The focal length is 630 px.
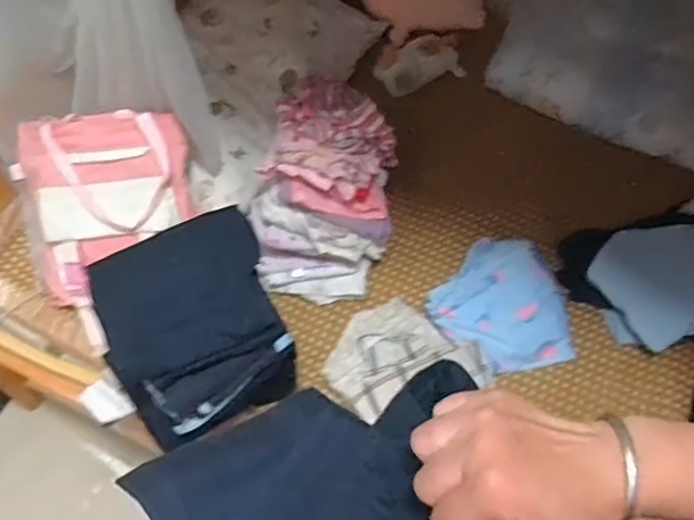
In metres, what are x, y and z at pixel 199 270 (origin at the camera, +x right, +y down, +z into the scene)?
(-0.187, 0.013, 0.808)

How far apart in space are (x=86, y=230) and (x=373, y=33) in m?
0.762

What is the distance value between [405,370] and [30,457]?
90.4 centimetres

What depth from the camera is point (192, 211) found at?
41.74 inches

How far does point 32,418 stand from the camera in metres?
1.374

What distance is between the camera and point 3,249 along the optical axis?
1.117m

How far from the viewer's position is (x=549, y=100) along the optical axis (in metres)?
1.354

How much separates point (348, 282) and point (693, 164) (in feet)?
2.384

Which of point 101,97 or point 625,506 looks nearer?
point 625,506

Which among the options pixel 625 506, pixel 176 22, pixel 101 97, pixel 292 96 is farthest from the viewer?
pixel 292 96

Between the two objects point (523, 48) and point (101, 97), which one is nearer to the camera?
point (101, 97)

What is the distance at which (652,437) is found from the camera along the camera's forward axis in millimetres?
344

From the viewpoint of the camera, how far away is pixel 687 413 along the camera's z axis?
100.1cm

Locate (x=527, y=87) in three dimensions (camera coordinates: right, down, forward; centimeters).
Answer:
(39.2, -37.7, 138.6)

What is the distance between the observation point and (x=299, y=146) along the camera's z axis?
0.981 metres

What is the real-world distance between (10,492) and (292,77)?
1050 millimetres

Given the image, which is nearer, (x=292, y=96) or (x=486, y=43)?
(x=292, y=96)

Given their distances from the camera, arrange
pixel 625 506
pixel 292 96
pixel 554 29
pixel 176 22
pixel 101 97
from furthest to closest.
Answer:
pixel 554 29 → pixel 292 96 → pixel 101 97 → pixel 176 22 → pixel 625 506

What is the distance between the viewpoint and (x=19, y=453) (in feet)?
4.470

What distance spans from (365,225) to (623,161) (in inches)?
25.34

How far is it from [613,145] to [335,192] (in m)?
0.679

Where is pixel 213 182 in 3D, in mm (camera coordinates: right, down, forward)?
(-234, -136, 1115)

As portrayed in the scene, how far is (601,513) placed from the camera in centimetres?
32.4
